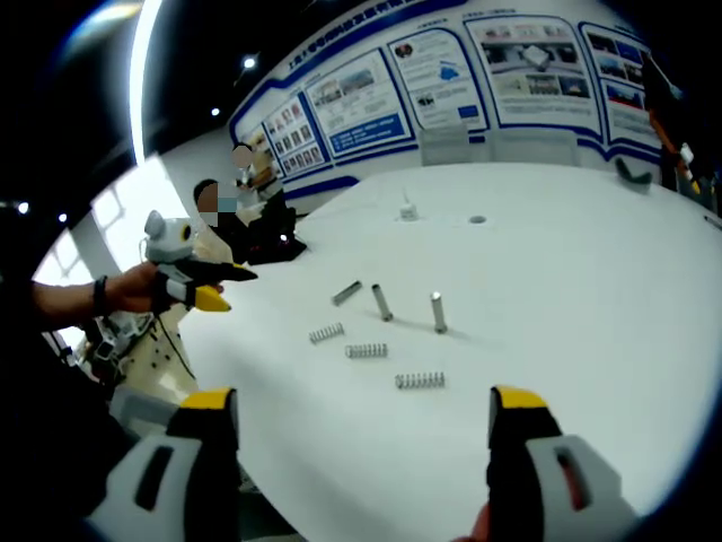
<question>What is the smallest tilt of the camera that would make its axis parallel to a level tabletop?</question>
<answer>31°</answer>
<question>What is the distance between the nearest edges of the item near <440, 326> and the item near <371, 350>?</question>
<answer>62 mm</answer>
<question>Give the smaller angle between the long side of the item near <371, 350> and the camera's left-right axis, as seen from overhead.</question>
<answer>10°</answer>
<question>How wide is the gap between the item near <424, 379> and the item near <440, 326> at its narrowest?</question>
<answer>60 mm</answer>
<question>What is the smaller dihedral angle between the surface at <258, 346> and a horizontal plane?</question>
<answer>0°</answer>
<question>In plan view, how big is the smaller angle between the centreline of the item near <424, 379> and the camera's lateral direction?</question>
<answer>11°</answer>
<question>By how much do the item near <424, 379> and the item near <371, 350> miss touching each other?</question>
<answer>44 mm</answer>
